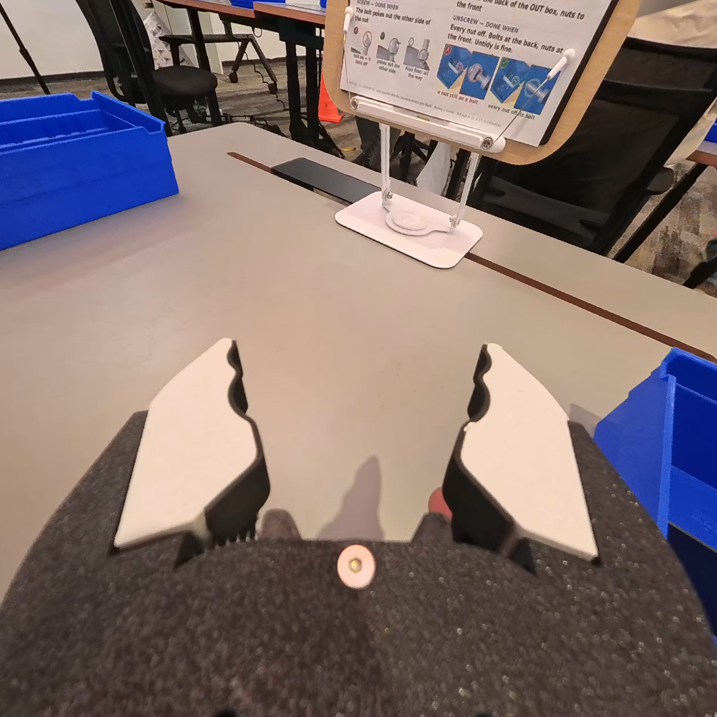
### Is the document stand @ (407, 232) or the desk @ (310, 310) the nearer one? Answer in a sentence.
The desk is nearer the lens.

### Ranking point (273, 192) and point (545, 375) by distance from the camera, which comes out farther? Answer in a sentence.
I think point (273, 192).

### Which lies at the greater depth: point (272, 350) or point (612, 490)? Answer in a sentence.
The farther one is point (272, 350).

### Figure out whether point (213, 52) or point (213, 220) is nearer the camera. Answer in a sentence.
Point (213, 220) is in front.

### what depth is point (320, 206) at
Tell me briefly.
55 cm or so.

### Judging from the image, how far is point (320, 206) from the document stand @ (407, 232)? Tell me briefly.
About 17 cm.

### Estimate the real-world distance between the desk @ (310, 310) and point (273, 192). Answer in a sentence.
It comes to 33 cm.

